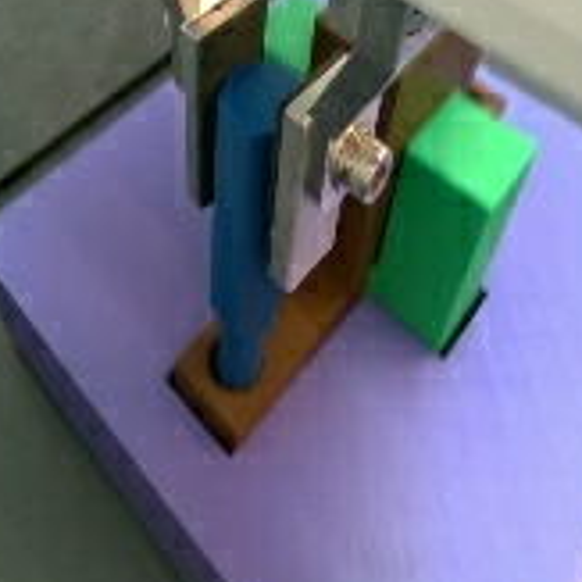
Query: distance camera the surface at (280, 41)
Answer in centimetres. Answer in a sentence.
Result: In this image, the depth of the surface at (280, 41) is roughly 20.4 centimetres.
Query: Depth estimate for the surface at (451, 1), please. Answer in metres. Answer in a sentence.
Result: The surface at (451, 1) sits 0.071 metres from the camera.
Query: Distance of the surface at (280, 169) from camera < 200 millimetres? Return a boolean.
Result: true
